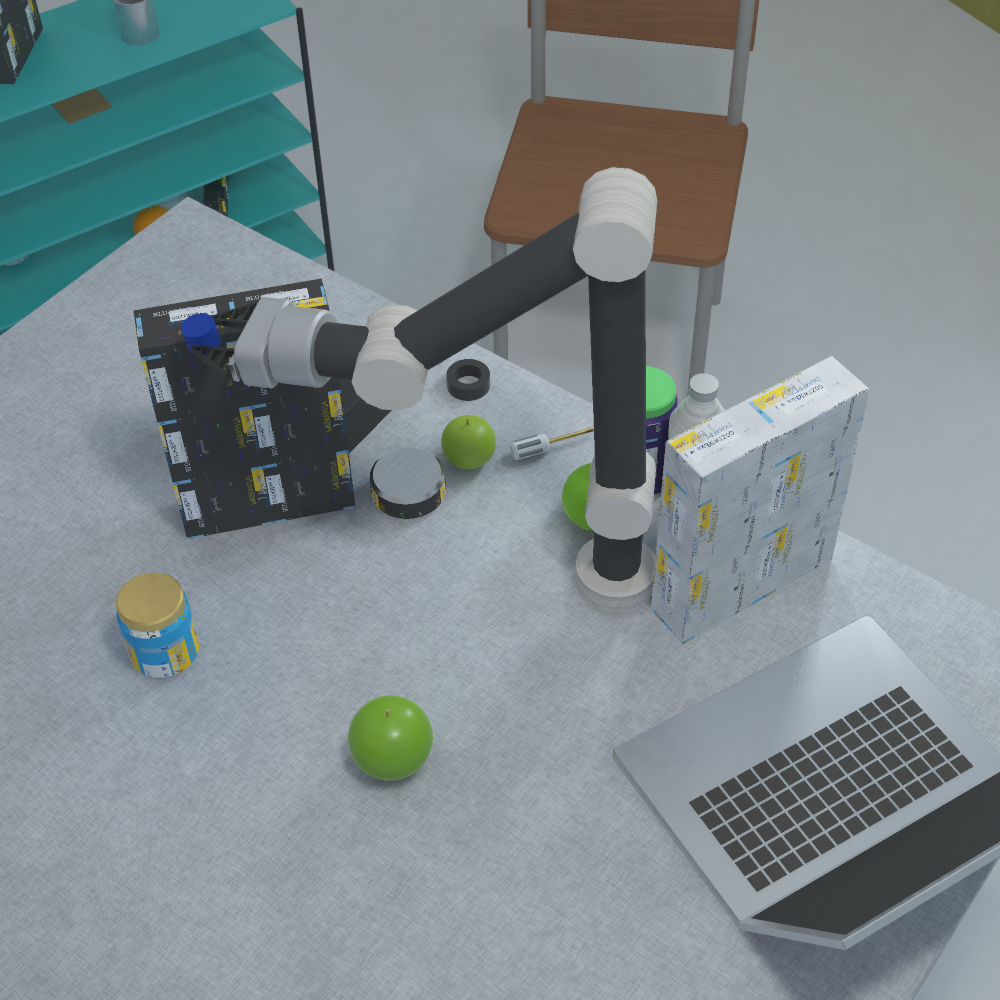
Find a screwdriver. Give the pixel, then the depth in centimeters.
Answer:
(538, 444), 188.7 centimeters

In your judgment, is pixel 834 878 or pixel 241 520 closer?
pixel 834 878

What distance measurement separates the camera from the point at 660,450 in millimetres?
1799

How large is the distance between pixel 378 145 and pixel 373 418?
204.3 centimetres

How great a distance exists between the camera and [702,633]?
1731mm

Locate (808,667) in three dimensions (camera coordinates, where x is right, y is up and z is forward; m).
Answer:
(0.319, -0.173, 1.688)

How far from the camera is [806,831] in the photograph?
1563 mm

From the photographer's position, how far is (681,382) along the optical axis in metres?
3.299

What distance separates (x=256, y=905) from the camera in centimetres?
153.6

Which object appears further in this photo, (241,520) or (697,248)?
(697,248)

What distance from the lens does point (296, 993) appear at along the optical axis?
58.21 inches

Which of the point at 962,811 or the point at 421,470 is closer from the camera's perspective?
the point at 962,811

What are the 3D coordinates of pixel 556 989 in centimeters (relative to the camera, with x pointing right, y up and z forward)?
(5.1, -44.3, 147.7)

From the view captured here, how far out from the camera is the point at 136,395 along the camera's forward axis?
1978mm

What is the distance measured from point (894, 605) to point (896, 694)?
125mm

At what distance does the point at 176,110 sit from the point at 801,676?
5.949ft

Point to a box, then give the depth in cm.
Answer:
[242,428], 171.9 cm

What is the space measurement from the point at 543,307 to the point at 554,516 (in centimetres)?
166.4

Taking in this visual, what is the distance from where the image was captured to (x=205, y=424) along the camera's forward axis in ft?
5.584
